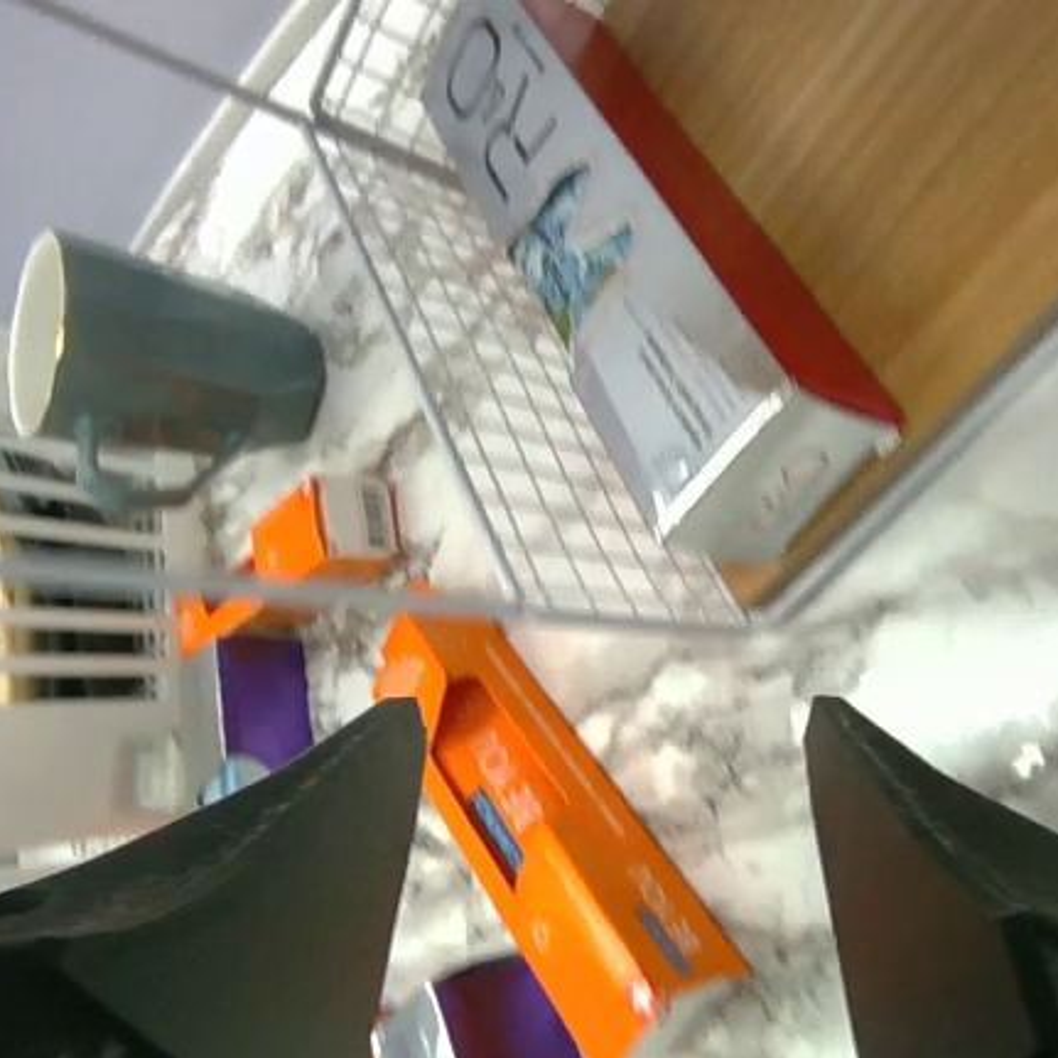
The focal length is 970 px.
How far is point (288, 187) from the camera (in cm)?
49.1
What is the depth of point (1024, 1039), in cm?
6.4
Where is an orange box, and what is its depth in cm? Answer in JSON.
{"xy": [624, 946], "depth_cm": 24.3}
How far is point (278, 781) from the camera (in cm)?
10.8
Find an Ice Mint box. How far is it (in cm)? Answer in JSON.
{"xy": [732, 406], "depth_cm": 19.7}
